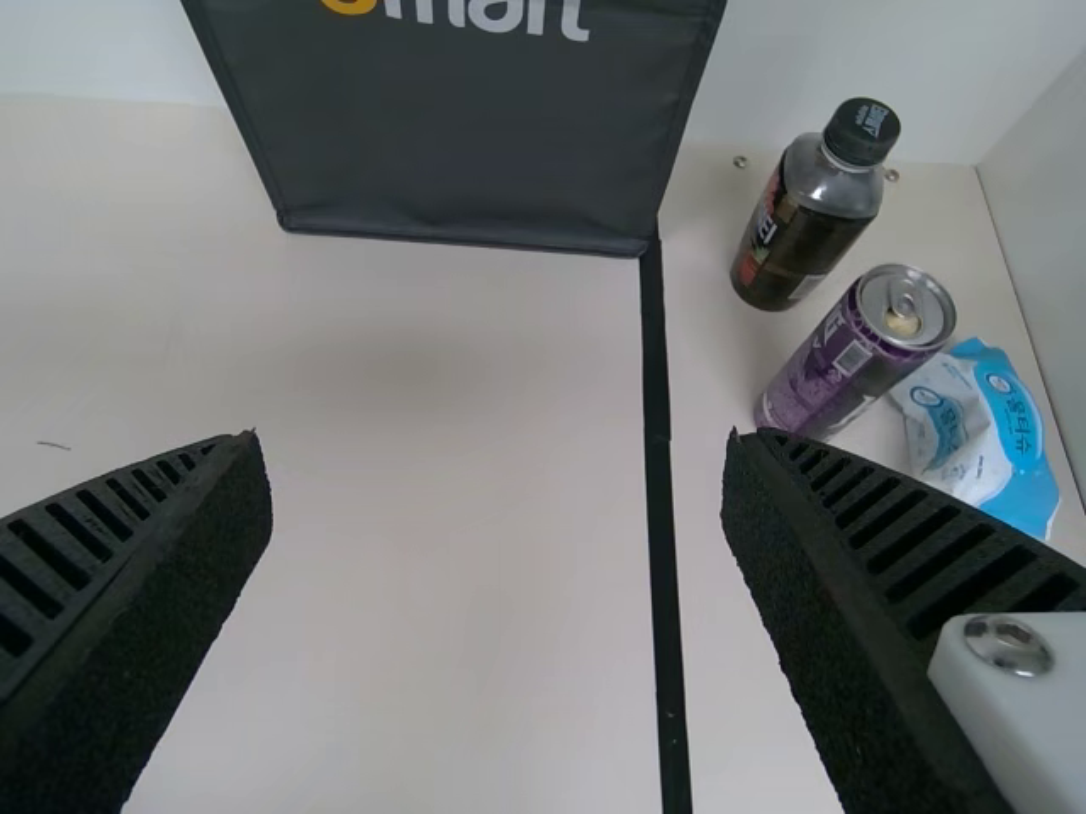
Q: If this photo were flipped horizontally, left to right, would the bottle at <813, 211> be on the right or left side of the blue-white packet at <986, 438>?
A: right
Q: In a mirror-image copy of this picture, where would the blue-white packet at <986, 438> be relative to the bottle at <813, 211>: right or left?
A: left
